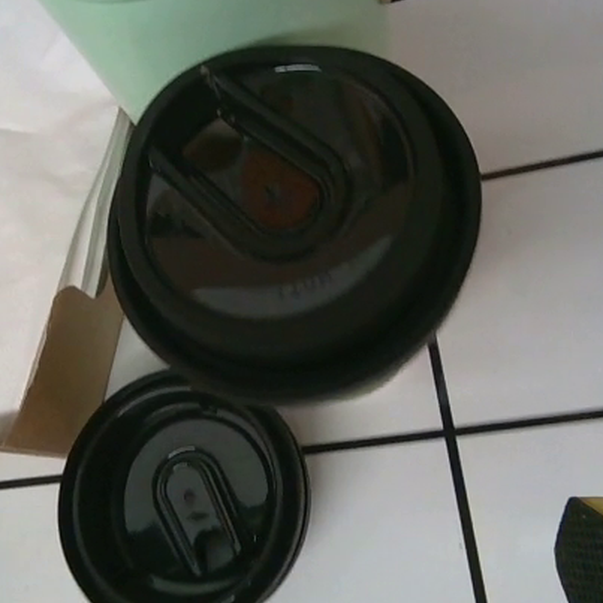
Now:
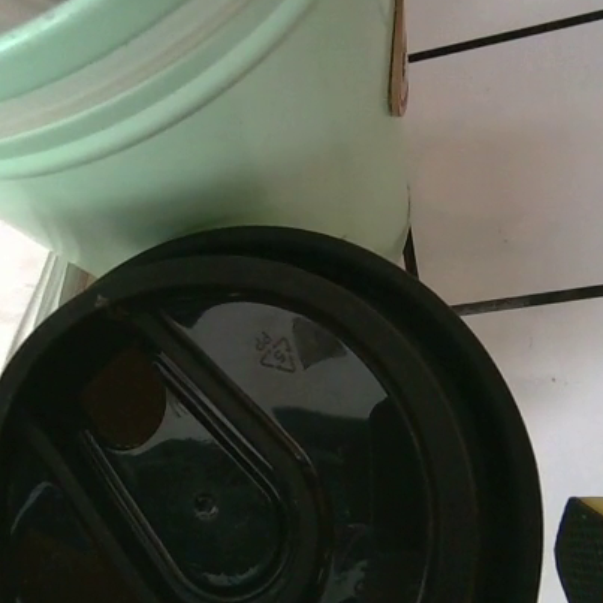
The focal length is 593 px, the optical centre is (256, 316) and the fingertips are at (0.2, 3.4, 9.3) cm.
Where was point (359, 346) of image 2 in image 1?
[372, 88]
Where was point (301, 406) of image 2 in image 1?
[333, 125]
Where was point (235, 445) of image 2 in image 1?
[291, 153]
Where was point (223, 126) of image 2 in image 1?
out of view
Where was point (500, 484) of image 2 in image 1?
[454, 175]
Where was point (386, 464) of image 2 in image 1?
[386, 152]
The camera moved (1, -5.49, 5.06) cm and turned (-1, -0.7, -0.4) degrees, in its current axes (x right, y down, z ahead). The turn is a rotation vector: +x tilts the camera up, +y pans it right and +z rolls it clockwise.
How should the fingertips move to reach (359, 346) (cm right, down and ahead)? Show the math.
In image 1: (372, 88)
Lens distortion: small
With the camera's turn undone = (372, 88) rotated by (1, 0.7, 0.4) degrees = (382, 76)
Parallax in y = 76 - 346 = -270 px
Pixels from centre = 76 - 316 = -240 px
Depth = (focal length * move down - pixels from centre * move ahead) / parallax = (593 * (-5.49) - (-240) * 5.06) / (-270) = (-3255.57 - (-1214.4)) / (-270) = -2041.17 / (-270) = 7.6 cm
Right of the camera = (x - centre x) * depth / focal length = (359 - 256) * 7.6 / 593 = 1.3 cm
Down from the camera = (y - centre y) * depth / focal length = (346 - 316) * 7.6 / 593 = 0.4 cm
From the fingertips = (right, down, depth) - fingertips = (1.3, 0.4, 7.6) - (0.2, 3.4, 9.3) = (1.1, -3.0, -1.7) cm
Between the fingers? no
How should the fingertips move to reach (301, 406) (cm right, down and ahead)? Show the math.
In image 1: (333, 125)
Lens distortion: small
With the camera's turn undone = (333, 125) rotated by (1, 0.7, 0.4) degrees = (342, 114)
Parallax in y = 114 - 406 = -292 px
Pixels from centre = 114 - 316 = -202 px
Depth = (focal length * move down - pixels from centre * move ahead) / parallax = (593 * (-5.49) - (-202) * 5.06) / (-292) = (-3255.57 - (-1022.12)) / (-292) = -2233.45 / (-292) = 7.6 cm
Right of the camera = (x - centre x) * depth / focal length = (301 - 256) * 7.6 / 593 = 0.6 cm
Down from the camera = (y - centre y) * depth / focal length = (406 - 316) * 7.6 / 593 = 1.2 cm
From the fingertips = (right, down, depth) - fingertips = (0.6, 1.2, 7.6) - (0.2, 3.4, 9.3) = (0.4, -2.2, -1.7) cm
Between the fingers? no
